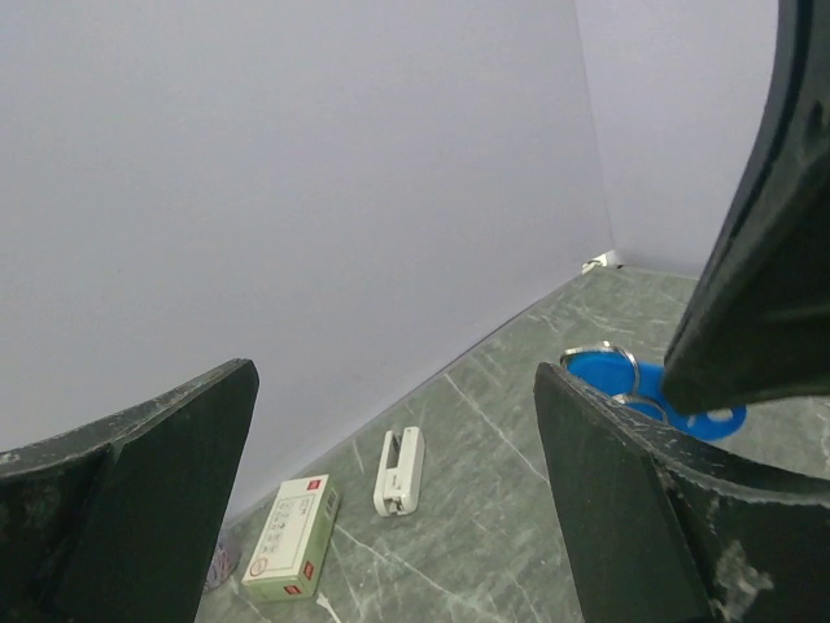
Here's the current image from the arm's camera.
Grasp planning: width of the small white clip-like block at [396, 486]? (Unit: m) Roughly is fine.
0.04 m.
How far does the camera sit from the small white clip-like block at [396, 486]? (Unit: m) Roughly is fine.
0.48 m.
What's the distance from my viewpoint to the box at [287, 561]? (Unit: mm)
436 mm.
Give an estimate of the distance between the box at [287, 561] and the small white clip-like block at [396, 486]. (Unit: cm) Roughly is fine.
12 cm.
